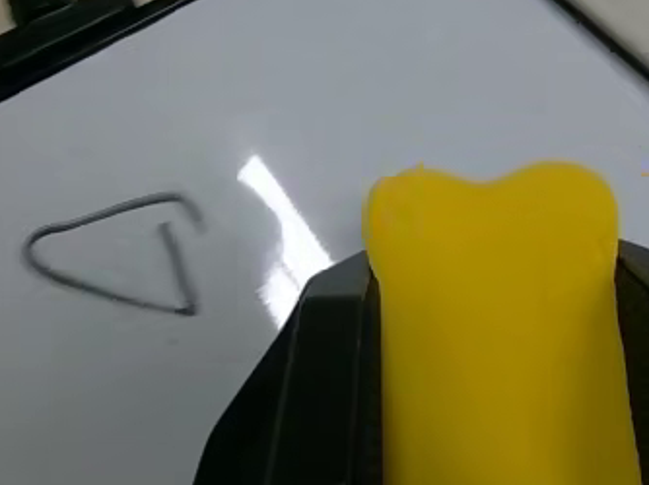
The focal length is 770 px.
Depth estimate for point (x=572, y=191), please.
I'd say 0.096 m.
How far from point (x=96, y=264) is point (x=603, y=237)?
Estimated: 0.077 m.
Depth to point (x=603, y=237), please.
Approximately 0.092 m.
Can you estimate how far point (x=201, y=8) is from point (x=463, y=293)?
About 0.083 m apart.
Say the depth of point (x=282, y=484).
Somewhere near 0.063 m.
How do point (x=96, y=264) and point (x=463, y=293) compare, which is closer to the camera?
Point (x=463, y=293) is the nearer one.
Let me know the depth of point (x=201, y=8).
0.145 m from the camera.
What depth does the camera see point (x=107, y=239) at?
I'd say 0.126 m.
